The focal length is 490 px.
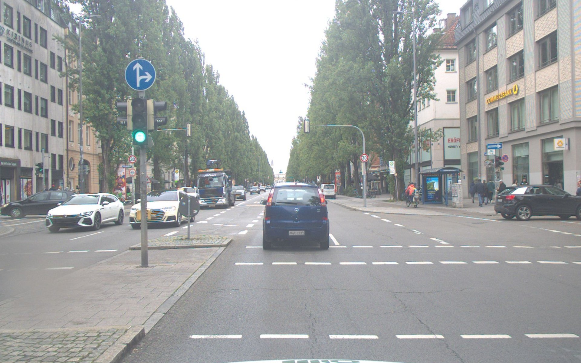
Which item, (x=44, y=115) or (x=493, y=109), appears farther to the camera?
(x=44, y=115)

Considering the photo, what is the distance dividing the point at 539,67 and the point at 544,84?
5.32ft

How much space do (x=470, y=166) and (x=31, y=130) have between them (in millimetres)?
41312

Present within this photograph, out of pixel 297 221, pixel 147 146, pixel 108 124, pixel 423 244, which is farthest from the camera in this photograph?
pixel 147 146

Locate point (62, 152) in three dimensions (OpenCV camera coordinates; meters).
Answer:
(-24.74, -2.66, 52.01)

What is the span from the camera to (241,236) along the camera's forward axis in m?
15.6

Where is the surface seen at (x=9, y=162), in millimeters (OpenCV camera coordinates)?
(-24042, -1281, 41077)

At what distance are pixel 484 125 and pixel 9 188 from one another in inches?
1636

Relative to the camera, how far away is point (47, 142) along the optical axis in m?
48.9

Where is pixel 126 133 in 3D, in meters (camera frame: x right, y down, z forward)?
(-15.50, -3.93, 44.83)

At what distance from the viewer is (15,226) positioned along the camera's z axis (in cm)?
2288

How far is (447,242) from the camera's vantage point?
1389 centimetres

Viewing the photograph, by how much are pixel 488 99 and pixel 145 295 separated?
40.0 metres

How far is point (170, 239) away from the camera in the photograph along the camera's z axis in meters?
14.5

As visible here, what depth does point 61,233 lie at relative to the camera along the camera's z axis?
1911 cm

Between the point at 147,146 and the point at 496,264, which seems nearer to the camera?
the point at 496,264

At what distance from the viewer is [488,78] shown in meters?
42.4

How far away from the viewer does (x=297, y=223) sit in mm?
11441

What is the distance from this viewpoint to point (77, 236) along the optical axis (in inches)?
693

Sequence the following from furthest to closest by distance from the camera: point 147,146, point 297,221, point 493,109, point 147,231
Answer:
point 147,146
point 493,109
point 147,231
point 297,221

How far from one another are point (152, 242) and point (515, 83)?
31.9m

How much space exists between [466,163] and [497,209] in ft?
85.9

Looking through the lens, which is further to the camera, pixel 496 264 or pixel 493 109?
pixel 493 109
